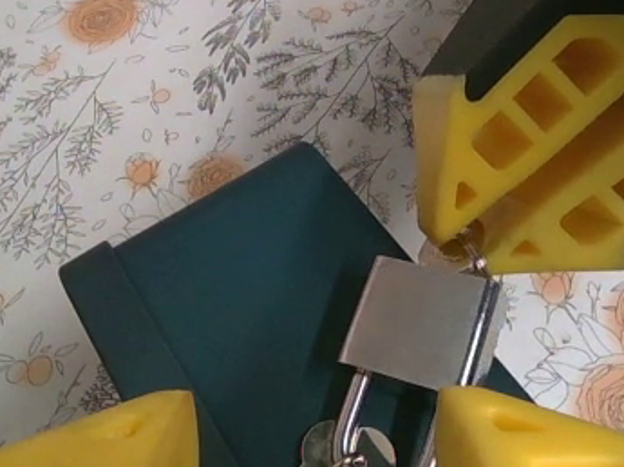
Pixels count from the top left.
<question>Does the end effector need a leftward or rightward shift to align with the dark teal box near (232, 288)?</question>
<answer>left</answer>
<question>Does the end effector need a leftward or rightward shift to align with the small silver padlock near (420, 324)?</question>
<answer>right</answer>
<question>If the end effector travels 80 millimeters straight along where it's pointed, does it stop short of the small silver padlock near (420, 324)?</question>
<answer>nope</answer>
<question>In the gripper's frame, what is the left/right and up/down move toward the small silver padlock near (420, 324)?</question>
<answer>2.3 centimeters to the right, then 2.3 centimeters down</answer>
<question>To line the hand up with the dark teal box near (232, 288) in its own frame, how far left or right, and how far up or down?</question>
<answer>1.9 centimeters to the left, then 3.2 centimeters down</answer>
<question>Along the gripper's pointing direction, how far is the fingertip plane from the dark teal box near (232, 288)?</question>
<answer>approx. 7.3 centimeters</answer>
